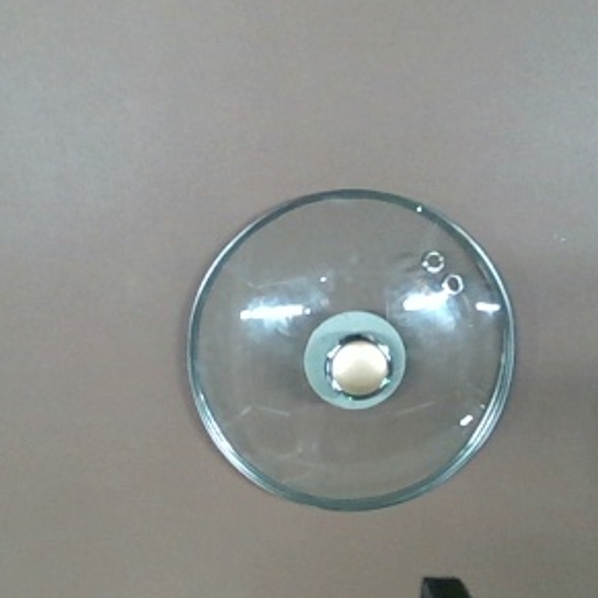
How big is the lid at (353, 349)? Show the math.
True size ≈ 23.9 cm
Edges: (190, 349), (512, 349)
Apparent size = 512 − 190 = 322 px
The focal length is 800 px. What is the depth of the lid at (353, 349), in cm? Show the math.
Depth = focal length × true size ÷ apparent size = 800 × 23.9 ÷ 322 = 59.4 cm
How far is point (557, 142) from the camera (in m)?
0.569
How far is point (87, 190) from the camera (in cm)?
58.4
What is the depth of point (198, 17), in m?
0.565
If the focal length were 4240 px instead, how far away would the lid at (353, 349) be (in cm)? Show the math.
Depth = focal length × true size ÷ apparent size = 4240 × 23.9 ÷ 322 = 314.7 cm
